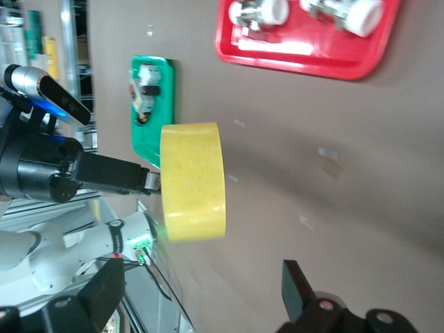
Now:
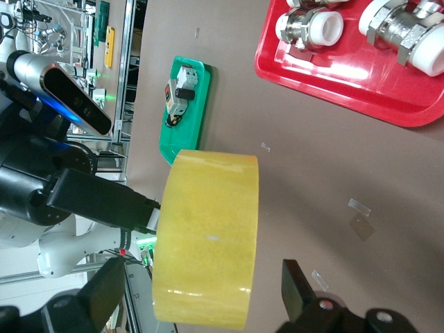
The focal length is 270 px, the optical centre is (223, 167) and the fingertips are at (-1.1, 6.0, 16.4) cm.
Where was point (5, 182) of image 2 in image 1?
[25, 172]
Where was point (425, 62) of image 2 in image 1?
[356, 26]
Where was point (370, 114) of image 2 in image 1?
[322, 74]
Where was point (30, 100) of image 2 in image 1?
[27, 105]
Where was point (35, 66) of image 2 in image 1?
[31, 76]
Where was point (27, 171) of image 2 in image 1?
[42, 160]
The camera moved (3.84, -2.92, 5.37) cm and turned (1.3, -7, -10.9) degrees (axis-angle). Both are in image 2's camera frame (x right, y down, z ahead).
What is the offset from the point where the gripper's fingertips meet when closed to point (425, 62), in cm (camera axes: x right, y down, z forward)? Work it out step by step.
Same point in image 1: (356, 26)
Lens distortion: small
Corrected for the turn = (356, 26) rotated by (-1.3, 7, 10.9) degrees = (424, 56)
Disparity in y = 56 - 62 = -6 px, too small to triangulate
Depth by eye ≈ 25.0 cm
Right of the camera ≈ 19.0 cm
Down from the camera ≈ -9.9 cm
From the fingertips = (right, down, depth) - fingertips = (19.0, -9.9, 25.0) - (-1.1, 6.0, 16.4) = (20.1, -15.9, 8.6) cm
Between the fingers? no
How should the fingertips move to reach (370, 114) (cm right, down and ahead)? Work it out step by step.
Same point in image 1: (322, 74)
Lens distortion: small
Corrected for the turn = (322, 74) rotated by (-1.3, 7, 10.9) degrees = (377, 100)
Disparity in y = 100 - 114 = -14 px
Pixels from centre = 100 - 167 = -67 px
Depth = (focal length × move down - pixels from centre × move ahead) / disparity = (270 × (-2.92) - (-67) × 5.37) / (-14) = (-788.4 - (-359.79)) / (-14) = -428.61 / (-14) = 30.6 cm
Right of the camera ≈ 16.9 cm
Down from the camera ≈ -6.1 cm
From the fingertips = (right, down, depth) - fingertips = (16.9, -6.1, 30.6) - (-1.1, 6.0, 16.4) = (18.0, -12.1, 14.2) cm
Between the fingers? no
